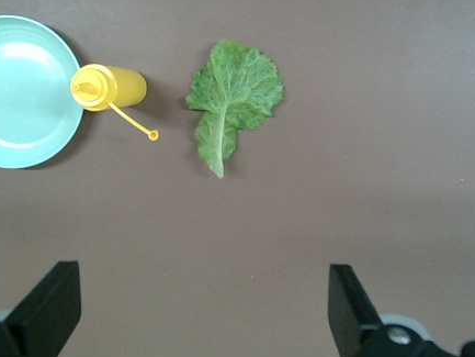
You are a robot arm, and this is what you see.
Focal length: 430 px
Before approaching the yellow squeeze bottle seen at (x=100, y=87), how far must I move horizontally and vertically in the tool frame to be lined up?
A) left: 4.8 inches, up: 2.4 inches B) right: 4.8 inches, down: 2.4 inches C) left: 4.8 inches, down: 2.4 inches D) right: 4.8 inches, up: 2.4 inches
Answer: A
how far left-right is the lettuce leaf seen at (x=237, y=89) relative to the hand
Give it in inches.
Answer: Right: 0.6 inches
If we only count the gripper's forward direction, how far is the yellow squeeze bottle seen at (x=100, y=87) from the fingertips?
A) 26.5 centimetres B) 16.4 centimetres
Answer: A
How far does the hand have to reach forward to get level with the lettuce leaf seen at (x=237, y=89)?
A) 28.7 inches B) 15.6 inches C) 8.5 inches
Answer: B
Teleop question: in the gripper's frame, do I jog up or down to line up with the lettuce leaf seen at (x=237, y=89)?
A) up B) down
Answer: A
